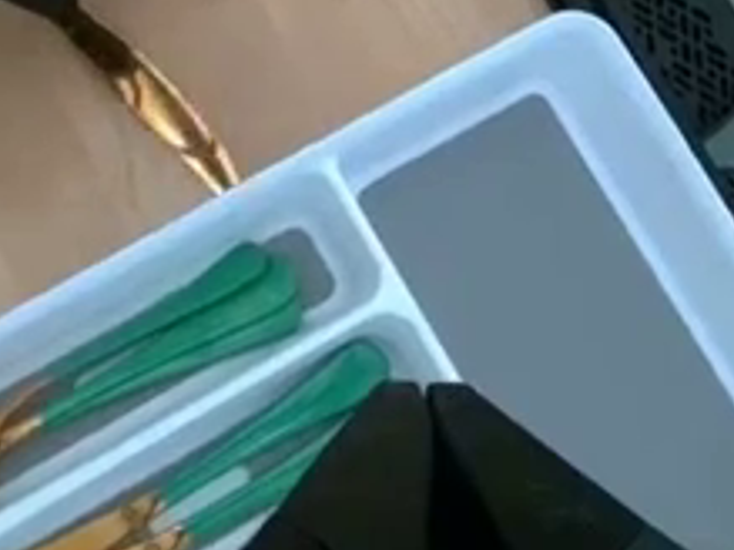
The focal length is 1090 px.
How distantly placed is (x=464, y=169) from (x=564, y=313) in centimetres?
7.2

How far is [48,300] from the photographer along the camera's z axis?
1.213 feet

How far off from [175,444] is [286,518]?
0.332 m

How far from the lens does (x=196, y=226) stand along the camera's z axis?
0.383 m

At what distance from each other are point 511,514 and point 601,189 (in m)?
0.394

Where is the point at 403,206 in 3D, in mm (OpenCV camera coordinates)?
(14, -28, 444)

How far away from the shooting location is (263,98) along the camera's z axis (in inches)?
17.50

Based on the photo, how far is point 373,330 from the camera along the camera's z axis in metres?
0.408

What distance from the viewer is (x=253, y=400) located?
0.406m

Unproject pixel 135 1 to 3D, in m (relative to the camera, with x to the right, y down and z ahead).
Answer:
(-0.096, -0.113, 0.441)

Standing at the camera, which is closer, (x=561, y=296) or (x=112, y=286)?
(x=112, y=286)

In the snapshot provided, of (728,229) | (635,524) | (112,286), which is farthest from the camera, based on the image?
(728,229)

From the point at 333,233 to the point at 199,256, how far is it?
0.053m

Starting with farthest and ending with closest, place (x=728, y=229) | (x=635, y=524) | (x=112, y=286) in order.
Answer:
(x=728, y=229)
(x=112, y=286)
(x=635, y=524)

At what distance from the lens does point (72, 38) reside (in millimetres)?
434

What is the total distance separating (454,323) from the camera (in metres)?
0.442

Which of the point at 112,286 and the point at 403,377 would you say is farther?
the point at 403,377

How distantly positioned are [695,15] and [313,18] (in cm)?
44.3

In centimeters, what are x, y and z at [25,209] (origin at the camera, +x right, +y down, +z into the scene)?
(-13.6, -2.6, 42.3)

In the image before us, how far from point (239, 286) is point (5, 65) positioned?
132mm

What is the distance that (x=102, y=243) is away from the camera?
0.426 m

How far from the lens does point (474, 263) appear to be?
1.463 feet

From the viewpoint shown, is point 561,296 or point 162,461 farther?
point 561,296
